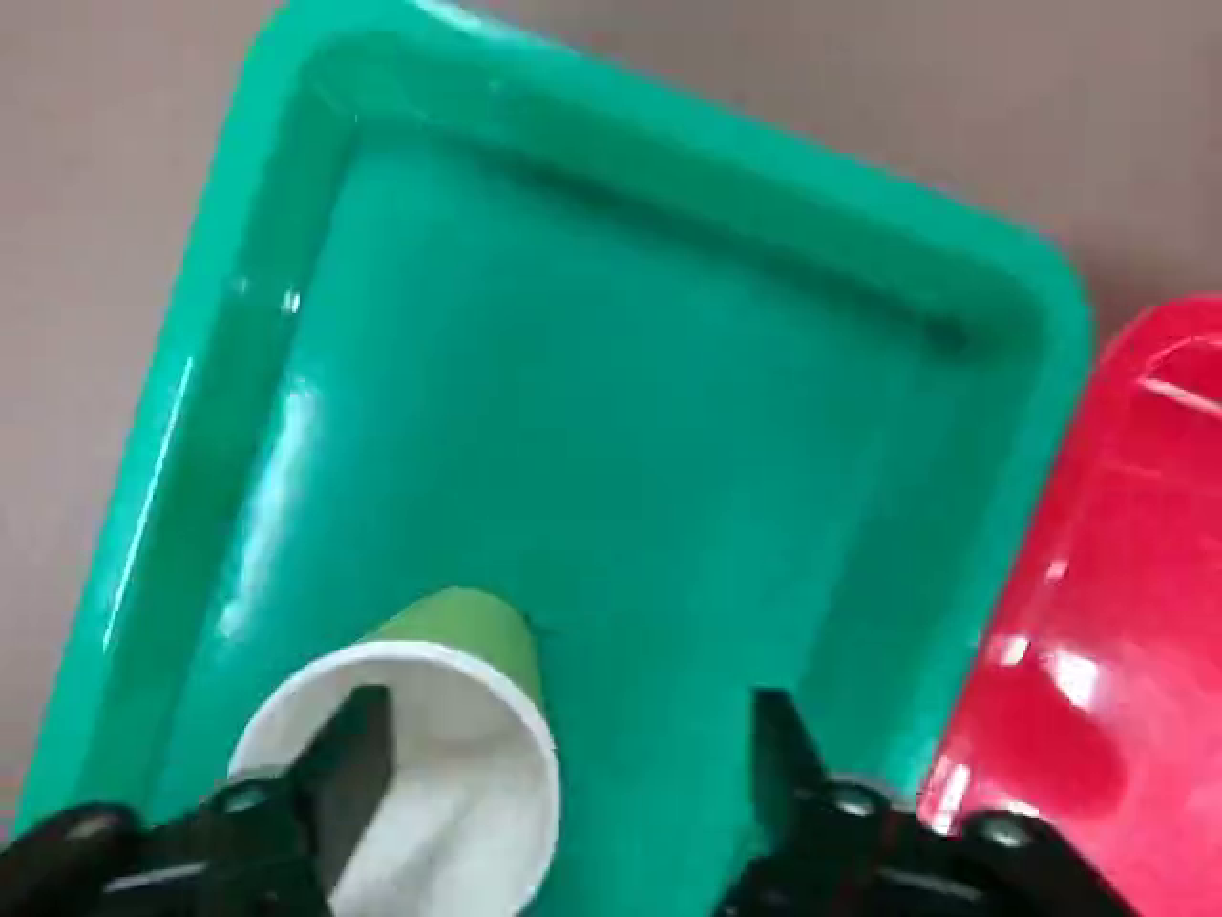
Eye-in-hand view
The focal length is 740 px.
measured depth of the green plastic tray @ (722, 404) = 0.25 meters
